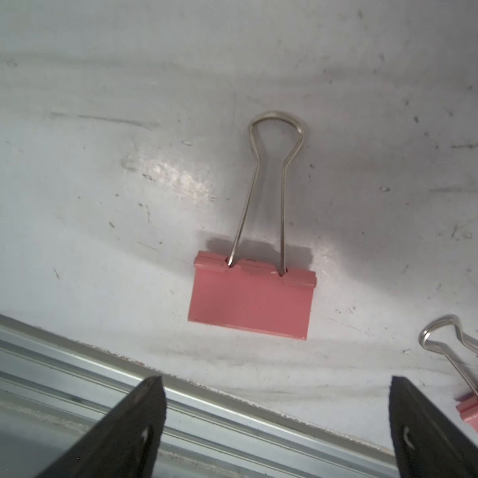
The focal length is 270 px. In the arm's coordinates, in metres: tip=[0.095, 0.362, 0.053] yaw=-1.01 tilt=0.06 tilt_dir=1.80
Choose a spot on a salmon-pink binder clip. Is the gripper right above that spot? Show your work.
Salmon-pink binder clip: pixel (251, 304)
Spot straight below the gripper: (282, 340)
Gap right in the picture ≈ -0.014 m
Gap up in the picture ≈ 0.016 m
Picture right, in the arm's axes = (cos(yaw), sin(yaw)) = (cos(-1.01), sin(-1.01)) = (0.532, -0.847)
Picture up, in the arm's axes = (-sin(yaw), cos(yaw)) = (0.847, 0.532)
Move = gap right · picture right + gap up · picture up = -0.014 · (0.532, -0.847) + 0.016 · (0.847, 0.532) = (0.006, 0.020) m
Goal = tip + move = (0.095, 0.362) + (0.006, 0.020) = (0.101, 0.382) m
Distance to move = √(0.006² + 0.020²) = 0.021 m
Lined up (within 0.02 m)? 0.021 ≥ 0.02, so no
